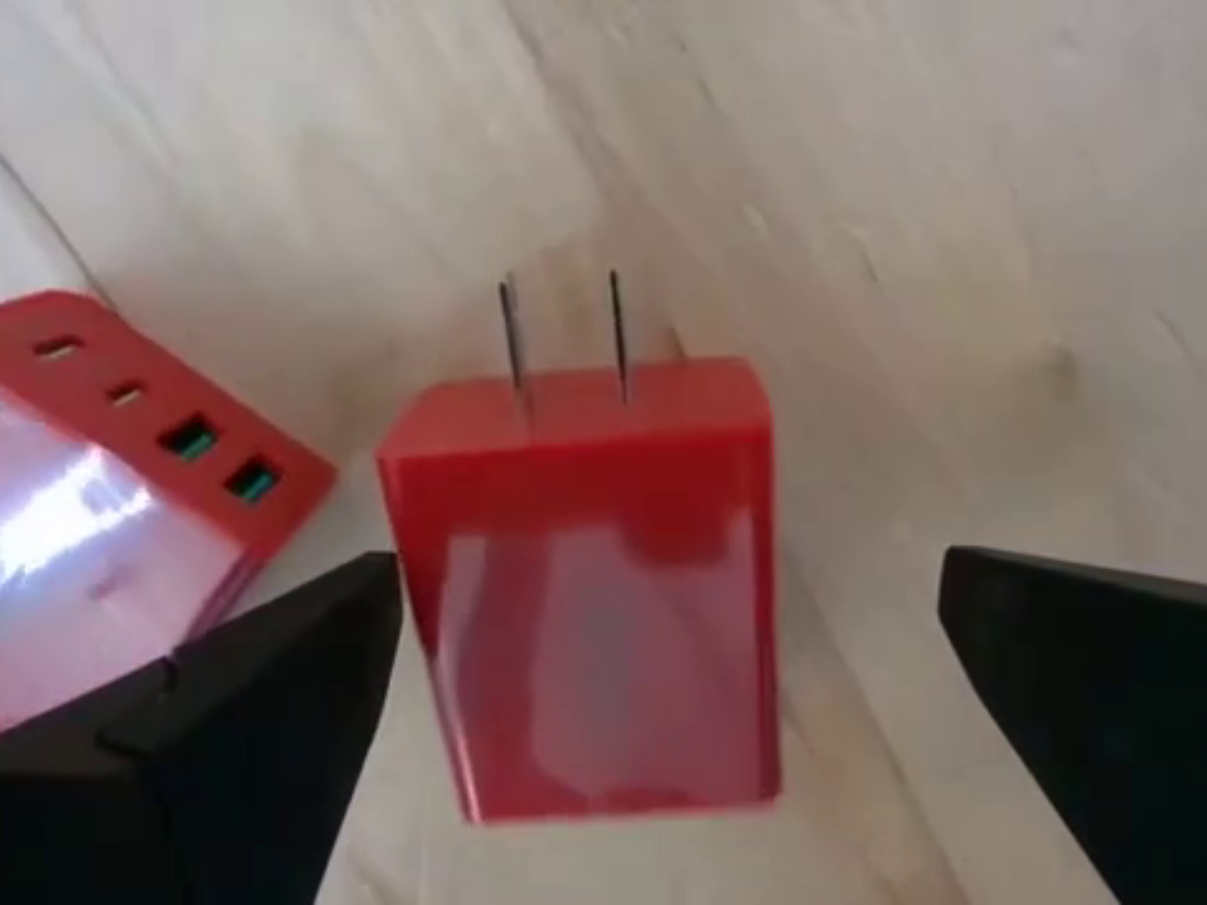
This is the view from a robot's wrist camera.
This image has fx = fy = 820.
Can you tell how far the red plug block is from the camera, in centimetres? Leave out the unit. 9.5
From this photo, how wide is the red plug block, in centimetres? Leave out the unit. 4.3
